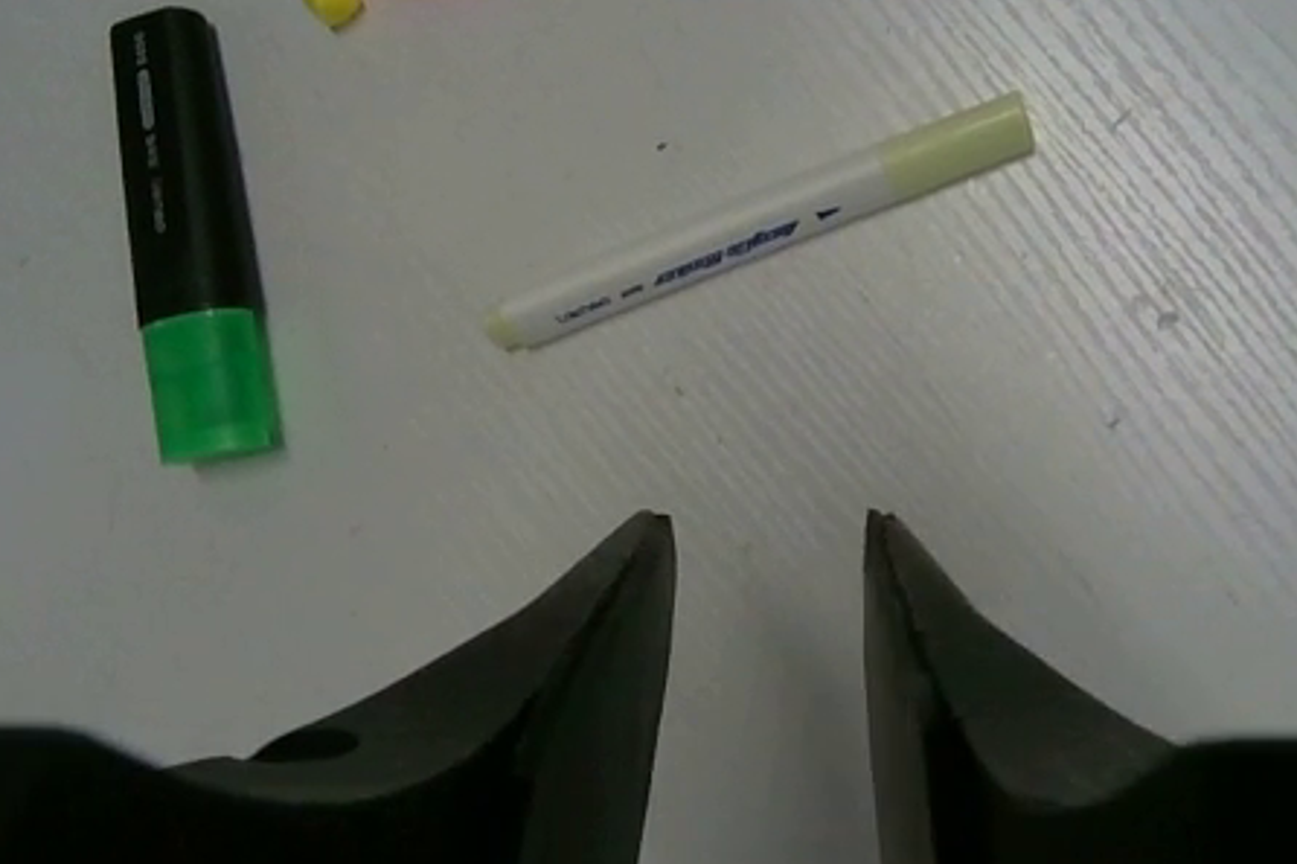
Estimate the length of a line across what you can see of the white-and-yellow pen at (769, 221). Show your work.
True size ≈ 12.2 cm
Edge pixels: (491, 330), (1030, 120)
Size in pixels = √((1030 - 491)² + (330 - 120)²) = 578 px
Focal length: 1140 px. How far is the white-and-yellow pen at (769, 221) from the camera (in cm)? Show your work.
Depth = focal length · true size / size in pixels = 1140 · 12.2 / 578 = 24.1 cm
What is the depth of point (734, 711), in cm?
24.4
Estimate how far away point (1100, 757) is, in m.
0.07
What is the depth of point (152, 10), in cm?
26.3
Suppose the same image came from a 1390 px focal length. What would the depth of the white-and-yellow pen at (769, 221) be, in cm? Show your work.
Depth = focal length · true size / size in pixels = 1390 · 12.2 / 578 = 29.3 cm
